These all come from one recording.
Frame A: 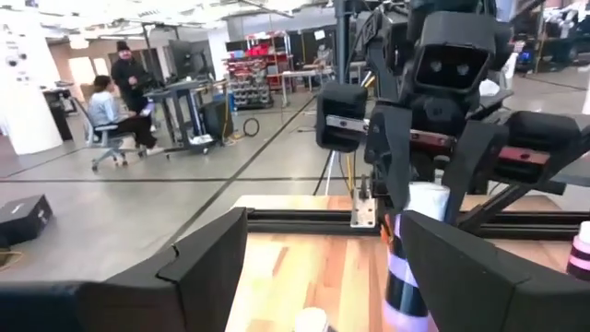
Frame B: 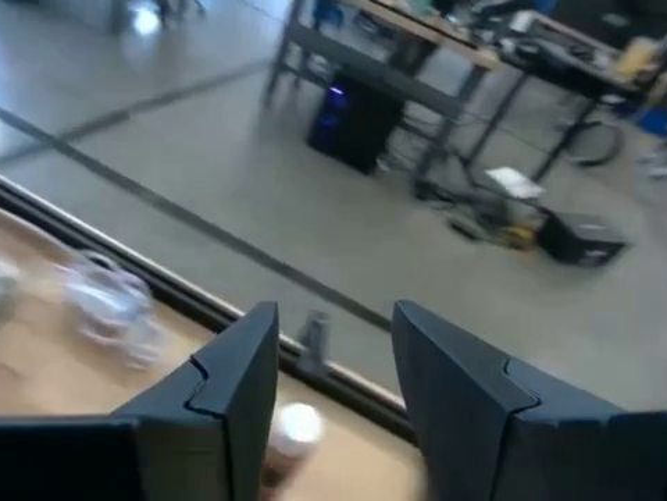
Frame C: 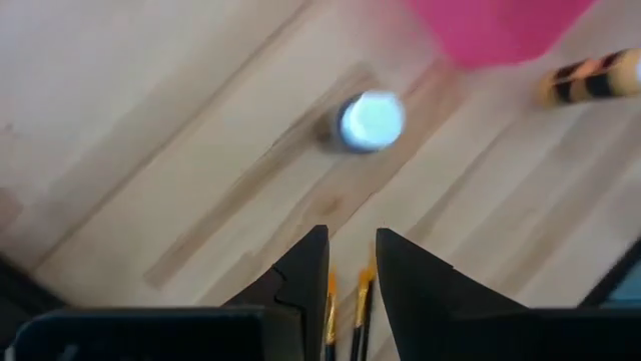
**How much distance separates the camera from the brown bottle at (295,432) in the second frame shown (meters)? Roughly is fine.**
About 0.3m.

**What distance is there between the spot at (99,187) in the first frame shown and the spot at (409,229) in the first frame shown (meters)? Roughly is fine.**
About 4.1m.

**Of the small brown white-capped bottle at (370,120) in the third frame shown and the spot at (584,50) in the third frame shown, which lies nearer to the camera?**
The small brown white-capped bottle at (370,120) in the third frame shown.

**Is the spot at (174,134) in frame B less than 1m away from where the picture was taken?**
No.

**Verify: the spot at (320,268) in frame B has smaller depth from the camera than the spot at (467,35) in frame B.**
Yes.

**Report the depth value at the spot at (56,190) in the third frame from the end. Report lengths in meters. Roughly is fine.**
About 3.5m.

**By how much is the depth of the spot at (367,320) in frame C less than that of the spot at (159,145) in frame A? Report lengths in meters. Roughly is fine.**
4.1m.

